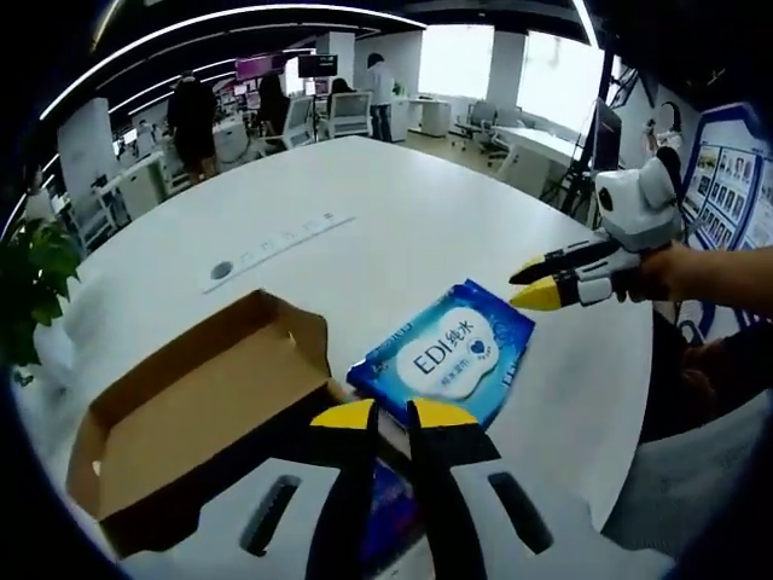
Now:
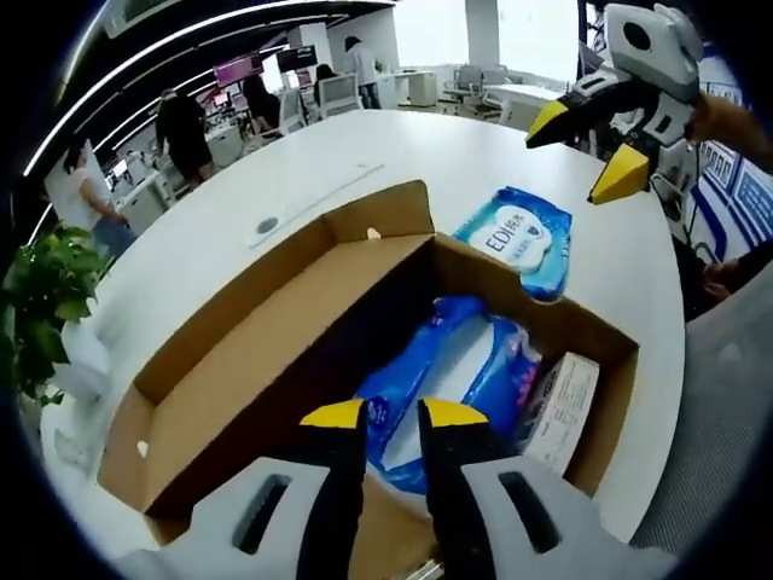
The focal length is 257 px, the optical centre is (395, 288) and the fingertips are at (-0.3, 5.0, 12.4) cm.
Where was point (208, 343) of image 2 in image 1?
[152, 390]
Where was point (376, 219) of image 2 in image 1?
[292, 328]
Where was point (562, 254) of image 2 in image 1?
[503, 380]
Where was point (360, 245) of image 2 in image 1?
[282, 344]
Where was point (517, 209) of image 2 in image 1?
[470, 313]
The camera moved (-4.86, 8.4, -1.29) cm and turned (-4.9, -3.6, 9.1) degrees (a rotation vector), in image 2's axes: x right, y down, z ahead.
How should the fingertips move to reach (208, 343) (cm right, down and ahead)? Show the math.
In image 1: (152, 390)
Lens distortion: too large to triangulate
Depth ≈ 20.5 cm
Right of the camera ≈ -19.0 cm
Down from the camera ≈ 5.6 cm
Offset = (right, down, depth) − fingertips = (-19.0, 5.6, 20.5) − (-0.3, 5.0, 12.4) = (-18.7, 0.6, 8.1) cm
Between the fingers? no
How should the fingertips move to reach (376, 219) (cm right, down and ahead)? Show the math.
In image 1: (292, 328)
Lens distortion: small
With the camera's turn undone = (292, 328) rotated by (4.9, 3.6, -9.1) degrees = (317, 319)
Parallax in y = 319 − 219 = 100 px
Pixels from centre = 319 − 288 = 31 px
Depth = (focal length × move down − pixels from centre × move ahead) / parallax = (257 × 8.4 − 31 × (-1.29)) / 100 = (2158.8 − (-39.99)) / 100 = 2198.79 / 100 = 22.0 cm
Right of the camera ≈ -1.7 cm
Down from the camera ≈ -6.1 cm
Offset = (right, down, depth) − fingertips = (-1.7, -6.1, 22.0) − (-0.3, 5.0, 12.4) = (-1.4, -11.1, 9.6) cm
Between the fingers? no
